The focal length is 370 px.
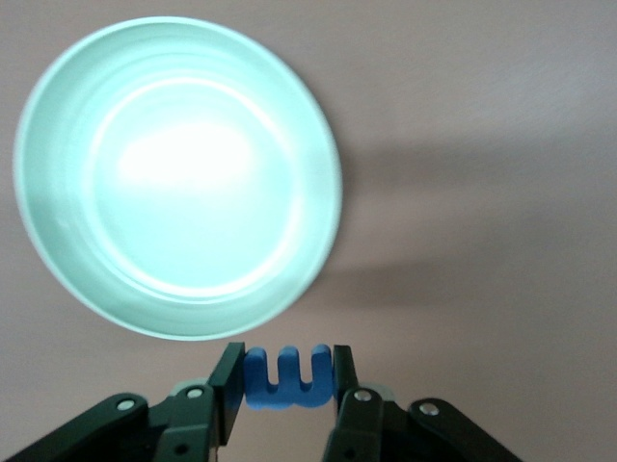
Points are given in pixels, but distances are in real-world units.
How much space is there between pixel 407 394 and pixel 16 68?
13.98 inches

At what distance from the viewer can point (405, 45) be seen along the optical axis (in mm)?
234

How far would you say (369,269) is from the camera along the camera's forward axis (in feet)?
0.875

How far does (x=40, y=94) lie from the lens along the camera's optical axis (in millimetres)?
218

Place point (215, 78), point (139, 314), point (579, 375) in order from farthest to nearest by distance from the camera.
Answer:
point (579, 375), point (139, 314), point (215, 78)

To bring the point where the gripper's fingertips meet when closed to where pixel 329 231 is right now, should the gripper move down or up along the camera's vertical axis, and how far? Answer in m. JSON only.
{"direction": "up", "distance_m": 0.064}

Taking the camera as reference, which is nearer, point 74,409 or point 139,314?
point 139,314

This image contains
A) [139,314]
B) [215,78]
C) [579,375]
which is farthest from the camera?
[579,375]

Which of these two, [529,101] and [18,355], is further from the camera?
[18,355]

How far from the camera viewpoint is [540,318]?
0.273 m

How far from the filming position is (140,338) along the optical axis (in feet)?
0.925

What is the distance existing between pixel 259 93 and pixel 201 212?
87mm

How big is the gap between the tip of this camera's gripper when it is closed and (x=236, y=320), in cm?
9.9

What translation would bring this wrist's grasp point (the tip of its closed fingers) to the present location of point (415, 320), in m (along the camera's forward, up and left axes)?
(0.110, 0.000, -0.087)

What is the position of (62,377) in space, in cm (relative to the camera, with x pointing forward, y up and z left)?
(29.0, -11.2, 19.5)

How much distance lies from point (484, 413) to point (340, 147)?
234mm

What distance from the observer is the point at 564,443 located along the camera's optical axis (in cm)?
29.7

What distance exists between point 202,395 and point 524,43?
26.6cm

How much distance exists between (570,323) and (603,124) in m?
0.142

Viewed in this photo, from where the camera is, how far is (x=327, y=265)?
0.266m

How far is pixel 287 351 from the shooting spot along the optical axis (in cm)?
15.3

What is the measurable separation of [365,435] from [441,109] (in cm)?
21.1

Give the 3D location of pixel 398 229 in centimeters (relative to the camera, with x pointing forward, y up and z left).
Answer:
(26.0, 0.4, -6.0)

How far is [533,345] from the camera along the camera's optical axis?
278 mm

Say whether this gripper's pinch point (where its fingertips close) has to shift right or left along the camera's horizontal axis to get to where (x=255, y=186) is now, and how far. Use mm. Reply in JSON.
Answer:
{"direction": "left", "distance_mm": 27}

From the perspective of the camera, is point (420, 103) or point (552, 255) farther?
point (552, 255)

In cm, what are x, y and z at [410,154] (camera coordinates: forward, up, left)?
(24.8, 5.4, -6.6)
